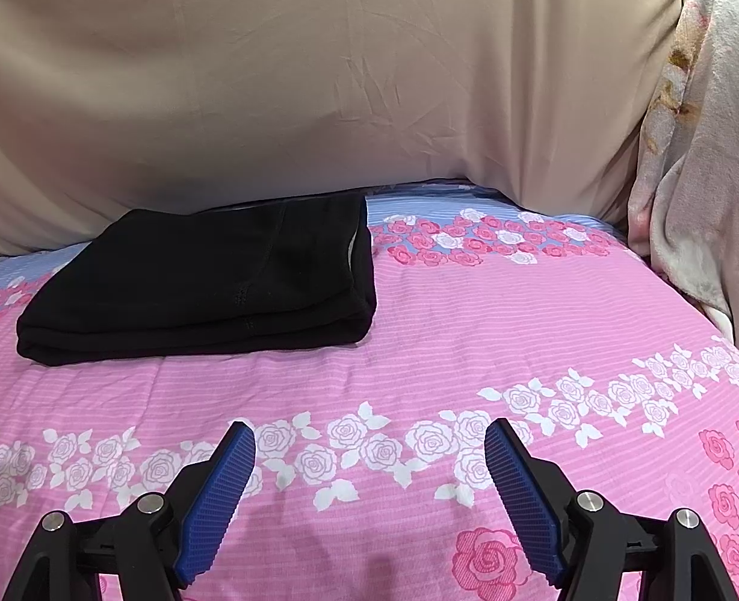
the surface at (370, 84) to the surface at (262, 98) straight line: 4.8 in
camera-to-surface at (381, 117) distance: 16.3 in
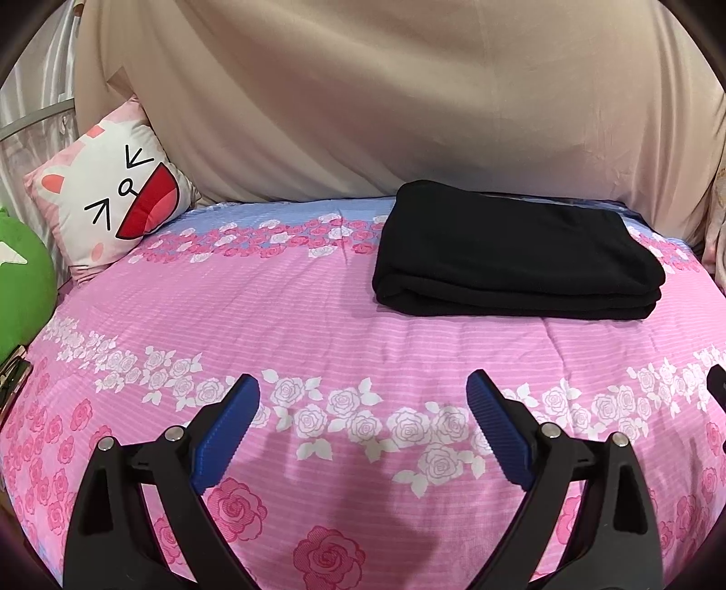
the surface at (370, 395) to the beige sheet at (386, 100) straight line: 14.2 in
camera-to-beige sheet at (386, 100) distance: 12.3 in
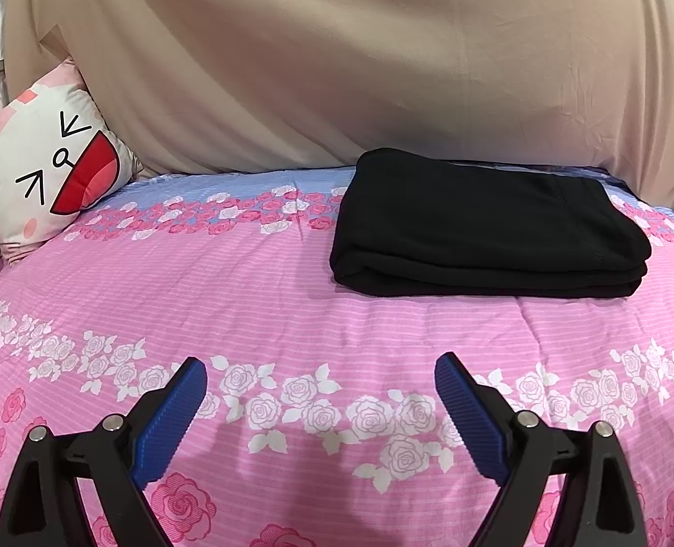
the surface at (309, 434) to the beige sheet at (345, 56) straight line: 15.4 in
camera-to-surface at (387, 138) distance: 16.4 in
